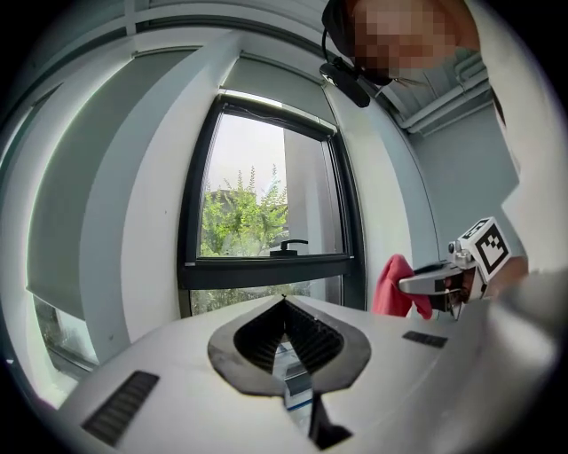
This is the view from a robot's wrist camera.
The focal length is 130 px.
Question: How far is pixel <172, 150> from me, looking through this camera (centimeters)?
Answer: 21.8

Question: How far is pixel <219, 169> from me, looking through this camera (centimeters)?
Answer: 52.8

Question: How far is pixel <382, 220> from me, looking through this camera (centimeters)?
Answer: 52.3

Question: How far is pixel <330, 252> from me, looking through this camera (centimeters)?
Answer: 70.2

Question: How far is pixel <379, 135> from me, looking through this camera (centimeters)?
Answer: 49.7

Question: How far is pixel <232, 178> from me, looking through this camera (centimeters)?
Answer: 54.6

